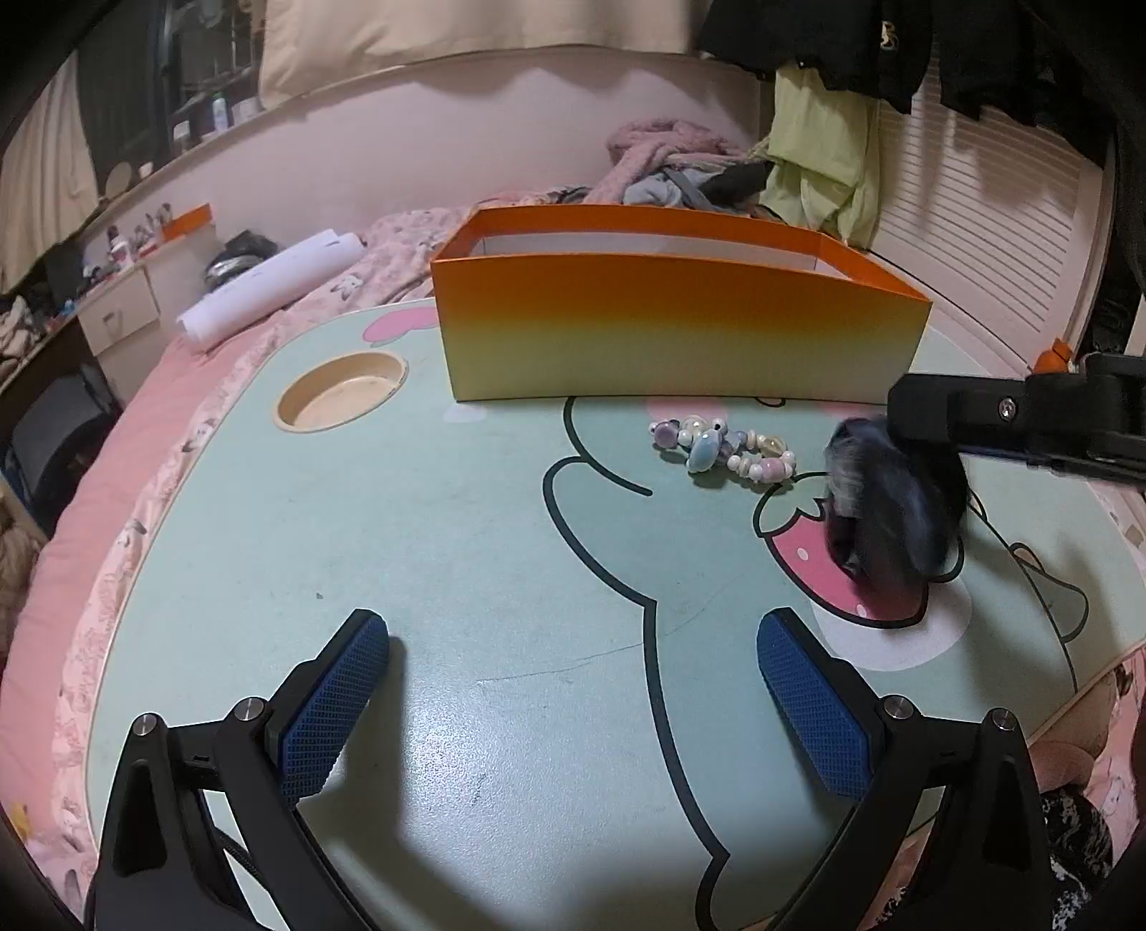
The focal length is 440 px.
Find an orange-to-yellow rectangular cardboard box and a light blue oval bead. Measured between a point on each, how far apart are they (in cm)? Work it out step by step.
Orange-to-yellow rectangular cardboard box: at (555, 302), depth ~ 16.4 cm
Light blue oval bead: at (702, 457), depth ~ 15.0 cm
Gap across the image ~ 8.1 cm
Depth gap = 16.4 - 15.0 = 1.4 cm
Straight-line distance = sqrt(gap across the image**2 + depth gap**2) = sqrt(8.1**2 + 1.4**2) = 8.2 cm
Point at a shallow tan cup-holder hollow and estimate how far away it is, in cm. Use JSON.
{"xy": [344, 389], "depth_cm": 22.6}
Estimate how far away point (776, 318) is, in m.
0.16
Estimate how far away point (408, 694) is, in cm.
10.2
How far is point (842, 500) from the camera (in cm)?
11.5
